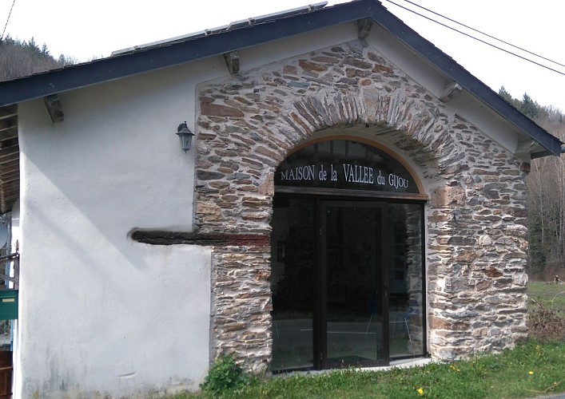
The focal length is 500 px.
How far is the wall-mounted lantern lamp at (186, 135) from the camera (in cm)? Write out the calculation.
Opposite edges: (180, 123), (189, 150)
Actual size ≈ 32.5 cm
Size in pixels = √((189 - 180)² + (150 - 123)²) = 28 px
Distance = focal length × actual size / size in pixels = 500 × 32.5 / 28 = 580.4 cm
